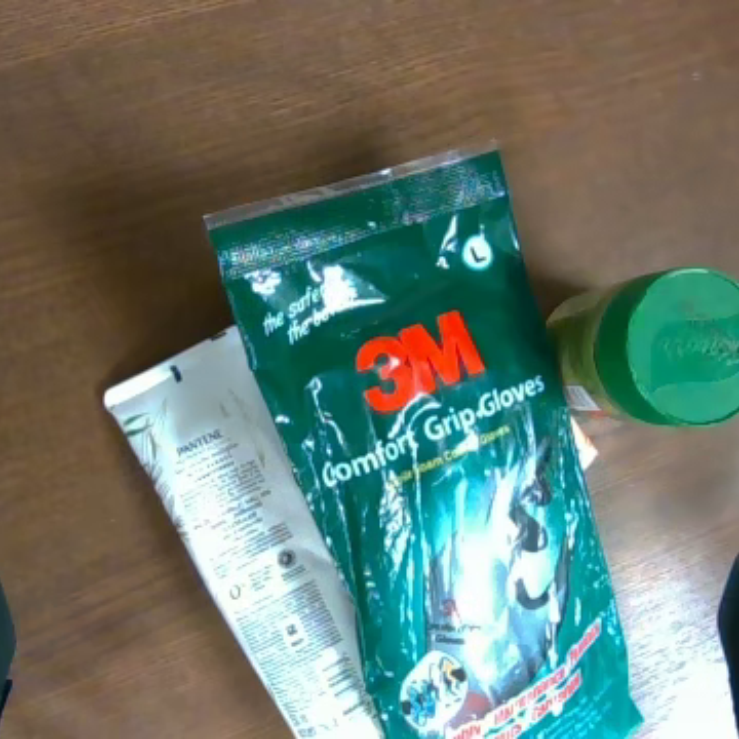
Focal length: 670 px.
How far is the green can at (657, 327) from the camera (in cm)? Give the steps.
Physical span ≈ 6.2 cm
Edge pixels: (645, 275), (682, 425)
Apparent span = sqrt((682 - 645)^2 + (425 - 275)^2) = 154 px
Depth = focal length * physical span / apparent span = 670 * 6.2 / 154 = 27.0 cm
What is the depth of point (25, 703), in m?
0.302
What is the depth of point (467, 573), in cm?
28.3
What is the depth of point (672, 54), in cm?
36.9
